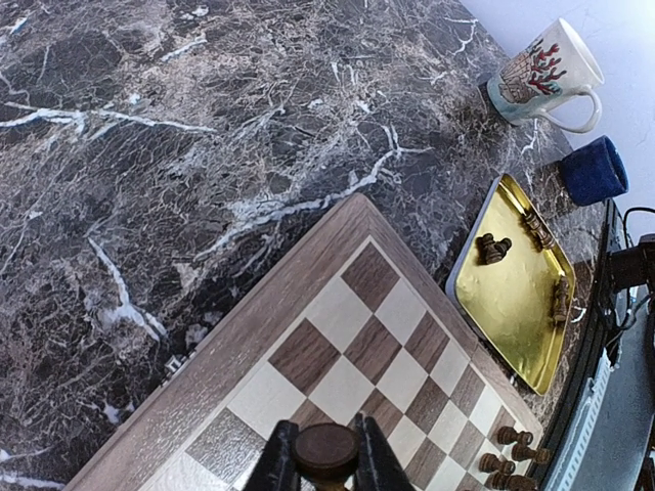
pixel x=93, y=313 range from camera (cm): 16.3
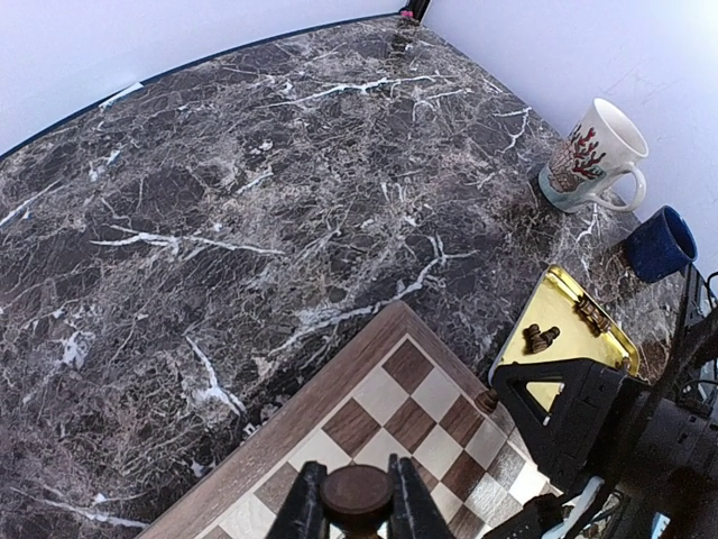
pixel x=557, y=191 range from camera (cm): 44.0
